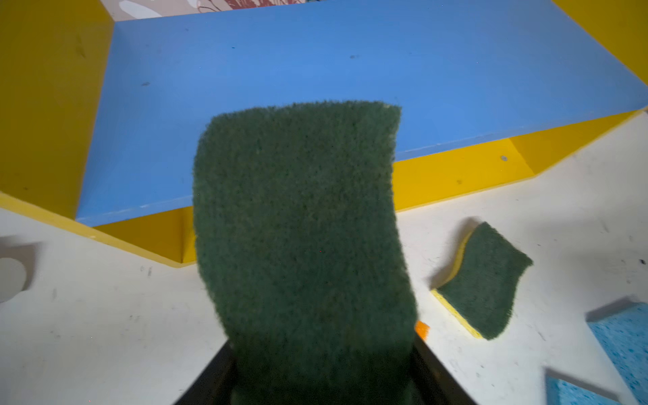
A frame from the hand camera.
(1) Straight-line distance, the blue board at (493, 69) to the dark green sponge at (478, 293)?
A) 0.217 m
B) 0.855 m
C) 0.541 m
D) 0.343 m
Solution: A
